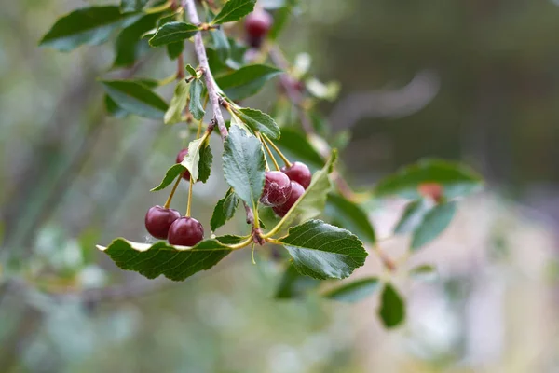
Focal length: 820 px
For my lab report, what is the width of the red cherry @ (185, 231)? Answer: That'd be about 15 mm.
Measure longest side of the green leaf @ (166, 257). Answer: Roughly 54 mm at its longest.
At what distance from the camera does the cherry stem @ (173, 190) appear? Answer: I'd estimate 353 mm.
Estimate how far from the lens the red cherry @ (185, 231) is. Answer: About 348 mm.
